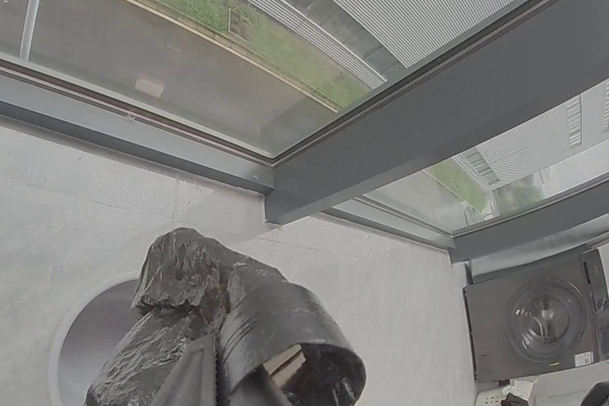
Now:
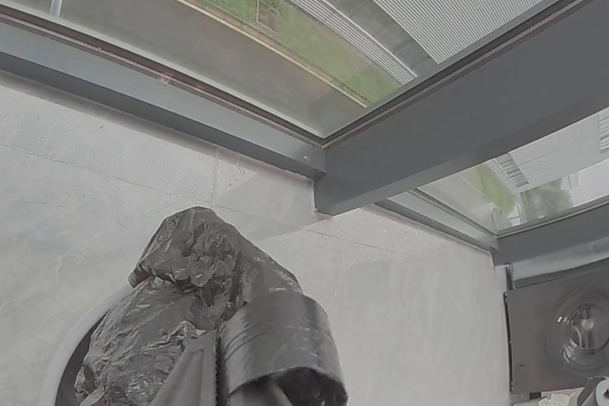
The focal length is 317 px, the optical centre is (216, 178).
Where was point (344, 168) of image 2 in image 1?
[291, 183]
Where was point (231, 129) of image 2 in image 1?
[189, 156]
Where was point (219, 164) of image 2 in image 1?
[179, 185]
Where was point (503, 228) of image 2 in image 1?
[458, 228]
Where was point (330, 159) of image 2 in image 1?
[278, 176]
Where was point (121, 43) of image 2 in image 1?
[94, 86]
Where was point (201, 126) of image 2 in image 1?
[162, 155]
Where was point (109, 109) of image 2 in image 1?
[85, 143]
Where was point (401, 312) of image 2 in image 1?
[351, 307]
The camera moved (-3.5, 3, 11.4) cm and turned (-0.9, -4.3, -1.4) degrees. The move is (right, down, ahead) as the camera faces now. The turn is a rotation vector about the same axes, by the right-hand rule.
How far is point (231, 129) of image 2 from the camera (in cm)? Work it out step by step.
Match in image 1: (189, 156)
Lens distortion: small
With the camera's turn undone = (189, 156) rotated by (0.9, 4.3, 1.4) degrees = (213, 151)
Parallax in y = 151 − 129 = 22 px
Pixels from centre = 151 − 178 = -27 px
Depth = (focal length × move down − pixels from centre × move ahead) / parallax = (317 × 3 − (-27) × 11.4) / 22 = (951 − (-307.8)) / 22 = 1258.8 / 22 = 57.2 cm
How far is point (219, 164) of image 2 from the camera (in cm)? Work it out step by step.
Match in image 1: (179, 185)
Lens distortion: small
With the camera's turn undone = (179, 185) rotated by (0.9, 4.3, 1.4) degrees = (203, 179)
Parallax in x = 203 − 219 = -16 px
Pixels from centre = 203 − 216 = -13 px
Depth = (focal length × move right − pixels from centre × move ahead) / parallax = (317 × (-3.5) − (-13) × 11.4) / (-16) = (-1109.5 − (-148.2)) / (-16) = -961.3 / (-16) = 60.1 cm
